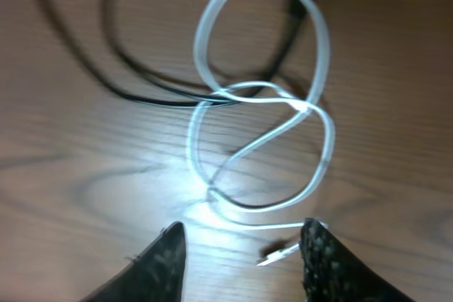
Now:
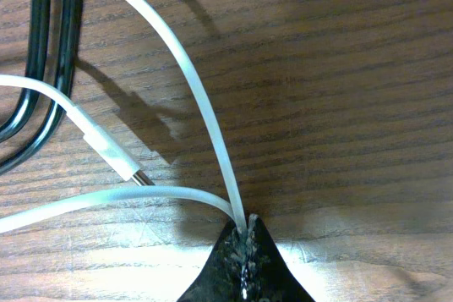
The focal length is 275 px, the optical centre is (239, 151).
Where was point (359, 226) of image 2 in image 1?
[353, 169]
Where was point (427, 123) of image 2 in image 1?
[389, 137]
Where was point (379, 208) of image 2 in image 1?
[362, 164]
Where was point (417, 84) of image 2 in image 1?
[391, 123]
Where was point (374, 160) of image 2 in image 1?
[367, 145]
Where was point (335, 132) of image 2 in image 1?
[358, 131]
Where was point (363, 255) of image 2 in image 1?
[350, 181]
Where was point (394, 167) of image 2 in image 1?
[373, 150]
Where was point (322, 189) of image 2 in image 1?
[345, 151]
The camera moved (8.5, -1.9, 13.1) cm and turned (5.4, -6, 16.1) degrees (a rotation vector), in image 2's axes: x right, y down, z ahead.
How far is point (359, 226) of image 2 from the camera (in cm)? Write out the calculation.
In image 1: (353, 169)
Lens distortion: small
Without the rotation = (353, 169) rotated by (-5.4, 6, -16.1) degrees = (393, 158)
Parallax in y = 158 - 226 = -68 px
Pixels from centre = 158 - 151 = 7 px
Depth = (focal length × move down - pixels from centre × move ahead) / parallax = (275 × (-1.9) - 7 × 13.1) / (-68) = (-522.5 - 91.7) / (-68) = -614.2 / (-68) = 9.0 cm
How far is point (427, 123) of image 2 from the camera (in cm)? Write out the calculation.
In image 1: (389, 137)
Lens distortion: small
Without the rotation = (389, 137) rotated by (-5.4, 6, -16.1) degrees = (420, 115)
Parallax in y = 115 - 123 = -8 px, too small to triangulate
Depth ≈ 8.3 cm
